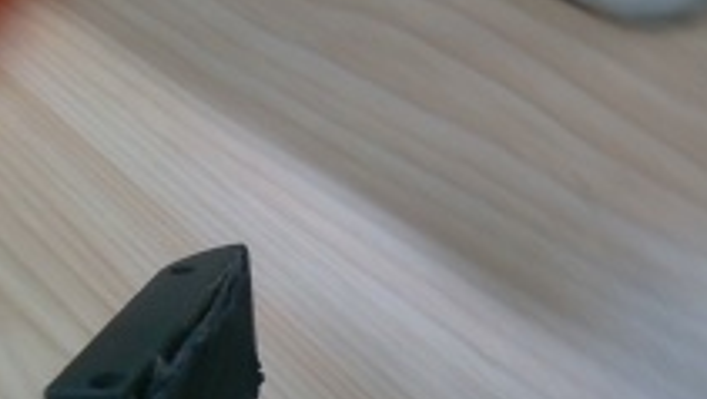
Query: The spot at (232, 336) — depth?
Result: ~8.7 centimeters
Query: what depth is the spot at (169, 256) at
Result: ~17.1 centimeters
Query: Is the spot at (698, 172) or is the spot at (175, 333) the farther one from the camera?
Result: The spot at (698, 172)
Query: camera to the spot at (383, 216) distance pls
Result: ~16.9 centimeters
Query: quick q: the spot at (665, 269) under 9.7 centimeters from the cam? Write 1 for yes and 0 for no.
Result: 0
Query: distance from camera to the spot at (685, 75)?
Result: ~17.8 centimeters
Query: Give me the direct distance from the spot at (169, 256) to the spot at (685, 75).
Result: ~13.3 centimeters
Query: Straight-line distance, the spot at (232, 336) to the spot at (383, 216)?
Result: ~8.5 centimeters
